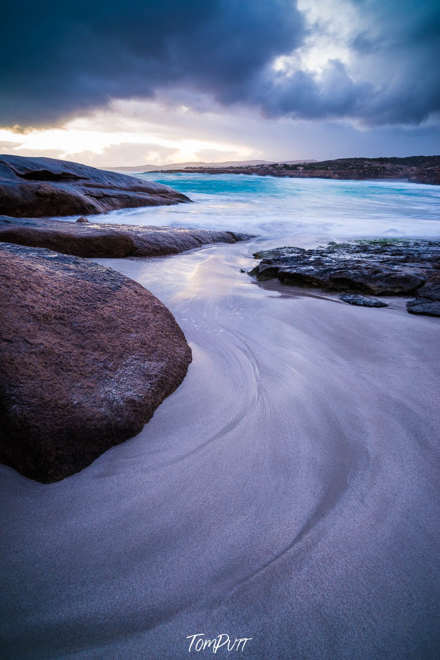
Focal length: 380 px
(1) Is the camera closer to the surface at (65, 411) than to the small rock in water at (362, 301)? True or false?
Solution: True.
(2) Is the camera closer to the surface at (8, 548) than to the surface at (71, 238)? True or false?
Solution: True.
(3) I need to know if the surface at (291, 541) is closer than 4 metres to the camera. True or false?
Solution: True.
